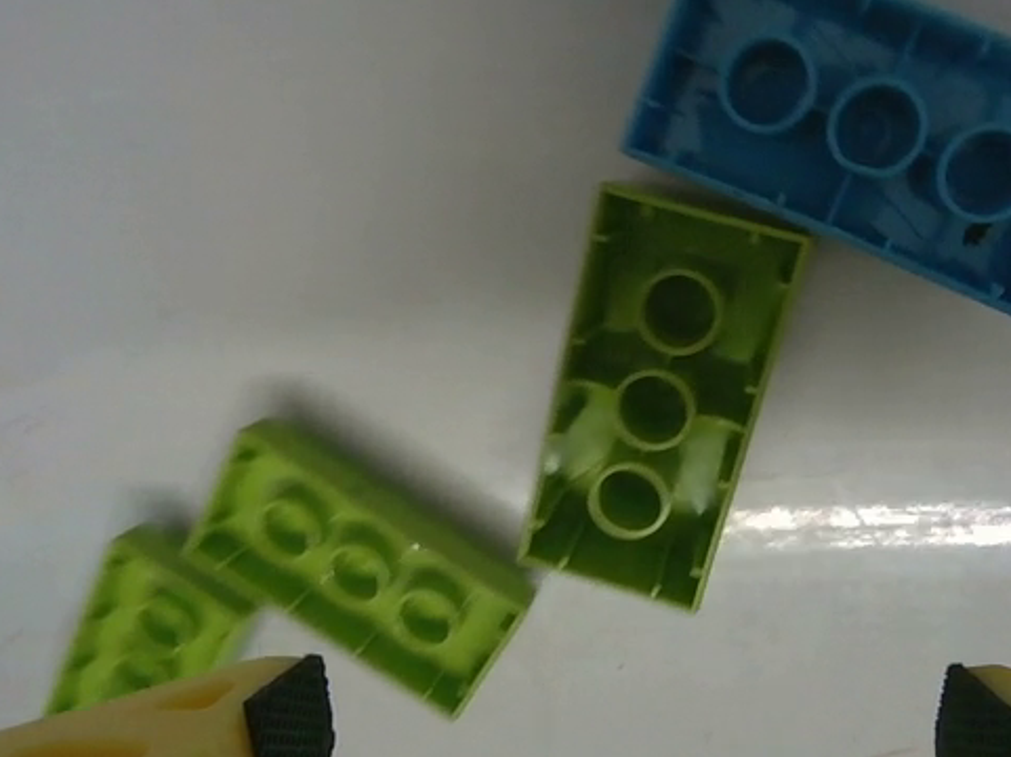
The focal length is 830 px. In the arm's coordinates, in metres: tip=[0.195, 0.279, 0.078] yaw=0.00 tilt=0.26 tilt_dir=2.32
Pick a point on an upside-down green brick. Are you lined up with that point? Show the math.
Upside-down green brick: at (667, 398)
Spot straight below the gripper: (683, 535)
Gap right in the picture: about -0.003 m
Gap up in the picture: about 0.023 m
Picture right, in the arm's axes = (cos(yaw), sin(yaw)) = (cos(0.00), sin(0.00)) = (1.000, 0.000)
Picture up, in the arm's axes = (-sin(yaw), cos(yaw)) = (0.000, 1.000)
Move = gap right * picture right + gap up * picture up = -0.003 * (1.000, 0.000) + 0.023 * (0.000, 1.000) = (-0.003, 0.023) m
New position = tip + move = (0.195, 0.279) + (-0.003, 0.023) = (0.192, 0.302) m
Distance to move = sqrt((-0.003)^2 + 0.023^2) = 0.023 m
Lined up (within 0.02 m)? 0.023 >= 0.02, so no
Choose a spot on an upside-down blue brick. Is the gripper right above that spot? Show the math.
Upside-down blue brick: at (896, 125)
Spot straight below the gripper: (683, 535)
Gap right in the picture: about 0.028 m
Gap up in the picture: about 0.065 m
Picture right, in the arm's axes = (cos(yaw), sin(yaw)) = (cos(0.00), sin(0.00)) = (1.000, 0.000)
Picture up, in the arm's axes = (-sin(yaw), cos(yaw)) = (0.000, 1.000)
Move = gap right * picture right + gap up * picture up = 0.028 * (1.000, 0.000) + 0.065 * (0.000, 1.000) = (0.028, 0.065) m
New position = tip + move = (0.195, 0.279) + (0.028, 0.065) = (0.223, 0.344) m
Distance to move = sqrt(0.028^2 + 0.065^2) = 0.071 m
Lined up (within 0.02 m)? 0.071 >= 0.02, so no
